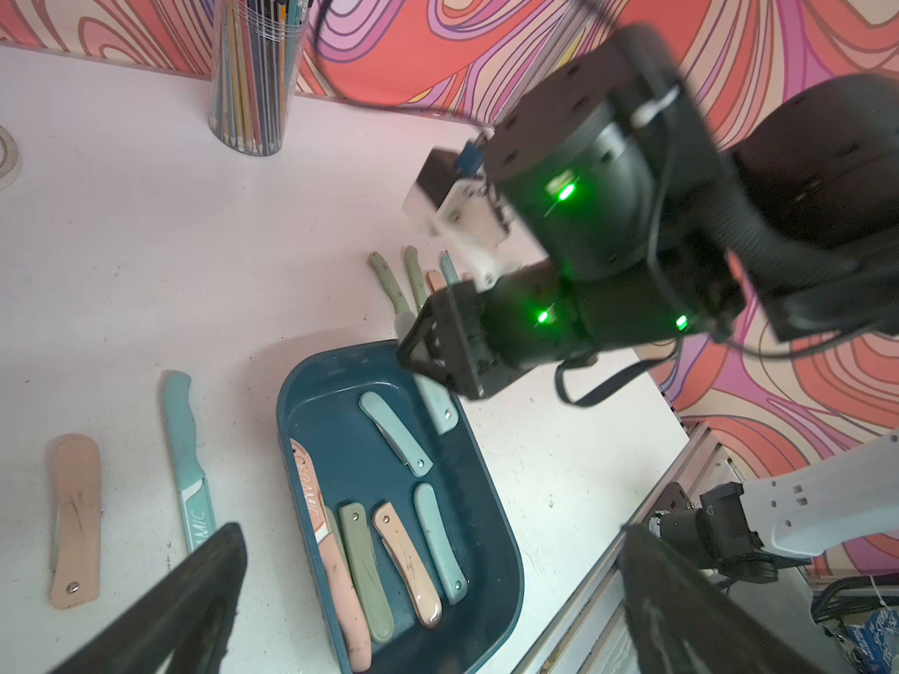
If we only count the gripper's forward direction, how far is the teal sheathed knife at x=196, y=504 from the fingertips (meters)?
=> ~0.130 m.
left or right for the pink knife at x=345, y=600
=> Left.
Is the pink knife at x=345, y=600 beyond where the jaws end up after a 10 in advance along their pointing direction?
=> No.
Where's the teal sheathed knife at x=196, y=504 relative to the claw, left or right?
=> Left.
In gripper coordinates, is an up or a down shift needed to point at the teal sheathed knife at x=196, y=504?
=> Down.
